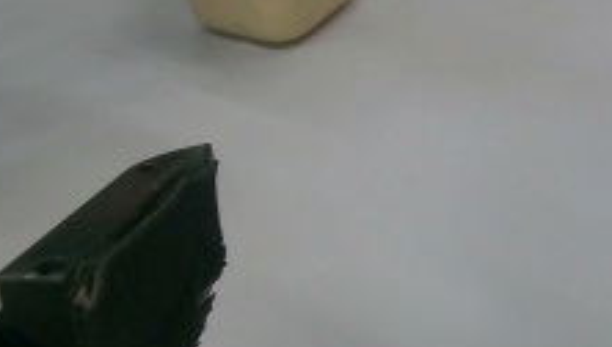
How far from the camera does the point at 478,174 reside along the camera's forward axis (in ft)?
0.807

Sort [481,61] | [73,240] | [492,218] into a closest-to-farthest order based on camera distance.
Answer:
1. [73,240]
2. [492,218]
3. [481,61]

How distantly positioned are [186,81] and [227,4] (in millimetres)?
49

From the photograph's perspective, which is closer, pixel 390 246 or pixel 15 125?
pixel 390 246

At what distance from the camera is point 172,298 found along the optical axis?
82 millimetres

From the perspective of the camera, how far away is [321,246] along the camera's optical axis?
23.5cm

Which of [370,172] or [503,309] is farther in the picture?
[370,172]

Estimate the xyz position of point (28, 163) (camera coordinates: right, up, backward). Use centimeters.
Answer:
(-13.0, 0.5, -31.3)

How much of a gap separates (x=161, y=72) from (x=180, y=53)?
0.066 feet

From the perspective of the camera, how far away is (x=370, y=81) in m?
0.312

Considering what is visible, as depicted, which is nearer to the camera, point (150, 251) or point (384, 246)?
point (150, 251)

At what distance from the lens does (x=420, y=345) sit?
19.5 centimetres

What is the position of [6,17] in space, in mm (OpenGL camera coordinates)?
(-202, 108, -446)

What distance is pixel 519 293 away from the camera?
201 millimetres

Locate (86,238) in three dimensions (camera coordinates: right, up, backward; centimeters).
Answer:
(-2.3, -0.7, -7.1)

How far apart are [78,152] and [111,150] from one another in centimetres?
1.7

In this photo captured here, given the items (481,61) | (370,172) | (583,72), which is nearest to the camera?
(370,172)

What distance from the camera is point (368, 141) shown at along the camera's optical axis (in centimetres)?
27.6

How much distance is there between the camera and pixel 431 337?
0.197 meters

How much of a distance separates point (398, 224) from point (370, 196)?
0.020 meters

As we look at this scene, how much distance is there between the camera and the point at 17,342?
0.068 meters

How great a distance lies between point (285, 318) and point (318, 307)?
0.012 metres

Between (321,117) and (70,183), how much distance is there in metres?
0.118
